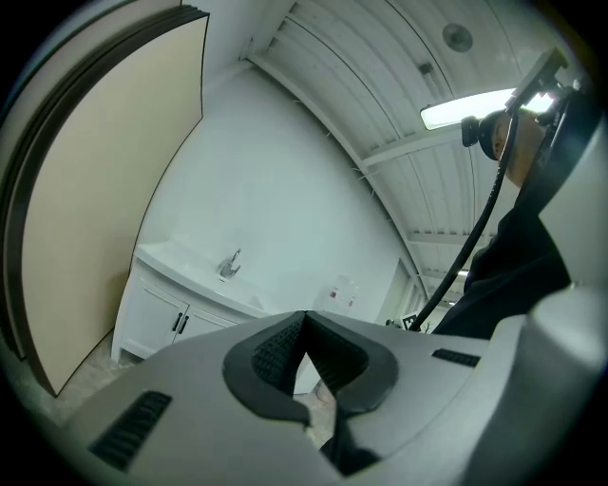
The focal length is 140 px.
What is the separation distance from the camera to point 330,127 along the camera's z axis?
1477 millimetres

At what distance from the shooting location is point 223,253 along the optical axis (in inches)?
43.86

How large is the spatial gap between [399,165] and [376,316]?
2739mm

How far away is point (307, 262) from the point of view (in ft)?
5.157

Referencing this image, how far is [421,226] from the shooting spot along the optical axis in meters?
2.349

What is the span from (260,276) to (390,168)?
2.216m

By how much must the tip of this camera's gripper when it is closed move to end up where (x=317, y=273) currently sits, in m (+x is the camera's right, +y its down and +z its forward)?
(0.141, 0.321, 1.551)

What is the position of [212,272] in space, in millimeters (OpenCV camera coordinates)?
(-760, 252, 1041)

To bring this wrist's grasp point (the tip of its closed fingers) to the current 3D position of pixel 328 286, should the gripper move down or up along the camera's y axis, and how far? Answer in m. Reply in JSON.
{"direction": "down", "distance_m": 0.507}

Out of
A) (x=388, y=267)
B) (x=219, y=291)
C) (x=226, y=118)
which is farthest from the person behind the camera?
(x=388, y=267)

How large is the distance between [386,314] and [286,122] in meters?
4.242

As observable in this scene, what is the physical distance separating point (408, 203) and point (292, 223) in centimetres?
207.4

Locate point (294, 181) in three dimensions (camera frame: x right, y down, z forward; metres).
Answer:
(-0.117, -0.637, 1.435)

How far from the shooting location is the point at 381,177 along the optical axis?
1.975 metres

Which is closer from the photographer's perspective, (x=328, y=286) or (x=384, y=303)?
(x=328, y=286)

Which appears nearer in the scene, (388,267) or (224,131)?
(224,131)

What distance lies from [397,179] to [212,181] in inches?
93.49

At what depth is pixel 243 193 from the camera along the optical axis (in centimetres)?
117.9

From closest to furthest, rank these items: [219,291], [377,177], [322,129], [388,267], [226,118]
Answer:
[219,291] < [226,118] < [322,129] < [377,177] < [388,267]

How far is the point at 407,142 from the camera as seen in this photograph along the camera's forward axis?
1.179m

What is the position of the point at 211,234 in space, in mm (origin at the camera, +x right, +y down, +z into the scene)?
(-770, -60, 1055)

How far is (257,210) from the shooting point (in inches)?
49.56

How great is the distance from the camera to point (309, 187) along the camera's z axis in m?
1.538

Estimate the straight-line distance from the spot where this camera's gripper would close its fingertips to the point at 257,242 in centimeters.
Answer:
124.6

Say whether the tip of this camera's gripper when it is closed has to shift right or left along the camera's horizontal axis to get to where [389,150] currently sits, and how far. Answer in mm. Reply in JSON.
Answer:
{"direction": "right", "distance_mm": 982}

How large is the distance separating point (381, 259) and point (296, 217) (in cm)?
186.0
